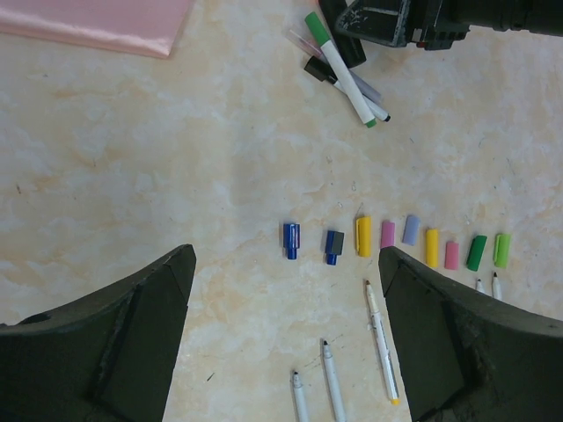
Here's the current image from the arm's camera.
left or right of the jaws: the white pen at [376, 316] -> Confirmed: right.
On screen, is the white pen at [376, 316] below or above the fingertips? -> The white pen at [376, 316] appears below the fingertips in the photo.
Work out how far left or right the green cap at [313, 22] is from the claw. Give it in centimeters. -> Looks like 2.3cm right.
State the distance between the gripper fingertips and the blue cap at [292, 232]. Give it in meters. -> About 0.170m straight-line.
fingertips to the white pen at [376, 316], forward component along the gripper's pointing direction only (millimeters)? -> 63mm or so.
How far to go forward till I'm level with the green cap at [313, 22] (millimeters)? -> Close to 265mm.
